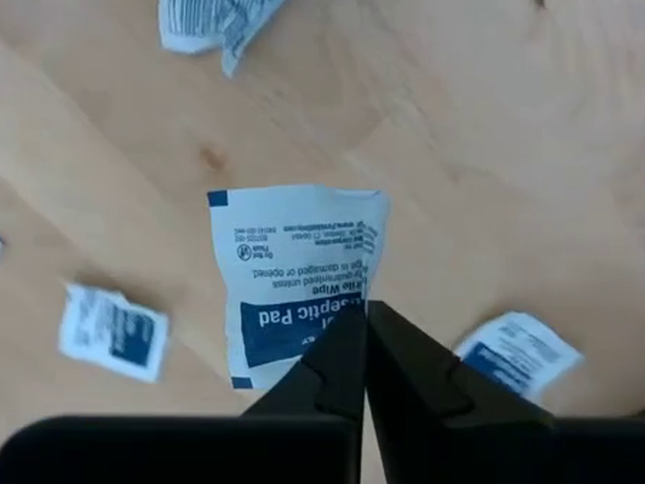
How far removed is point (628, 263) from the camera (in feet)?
0.653

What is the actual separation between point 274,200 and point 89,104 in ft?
0.343

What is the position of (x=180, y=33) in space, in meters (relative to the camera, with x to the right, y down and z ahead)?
(-0.050, -0.073, 0.161)

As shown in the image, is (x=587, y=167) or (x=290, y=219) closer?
(x=290, y=219)

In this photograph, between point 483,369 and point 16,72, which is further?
point 483,369

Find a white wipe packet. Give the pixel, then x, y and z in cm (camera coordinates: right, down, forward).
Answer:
(293, 280), at (-0.8, 1.0, 12.1)

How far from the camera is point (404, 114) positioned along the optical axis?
17.6 centimetres

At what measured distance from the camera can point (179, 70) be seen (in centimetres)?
17.0

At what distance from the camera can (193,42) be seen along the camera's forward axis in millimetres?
162

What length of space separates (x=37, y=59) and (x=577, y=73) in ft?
0.655

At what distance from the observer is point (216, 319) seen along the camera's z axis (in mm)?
213

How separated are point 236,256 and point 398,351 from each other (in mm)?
58

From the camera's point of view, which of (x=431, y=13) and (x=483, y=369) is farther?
(x=483, y=369)

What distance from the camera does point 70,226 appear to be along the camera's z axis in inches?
7.69

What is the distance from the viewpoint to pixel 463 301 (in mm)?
207

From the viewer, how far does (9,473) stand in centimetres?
3.6

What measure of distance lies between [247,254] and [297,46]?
8.8cm

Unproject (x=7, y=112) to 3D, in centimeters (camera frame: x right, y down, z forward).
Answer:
(-12.3, -5.1, 17.7)
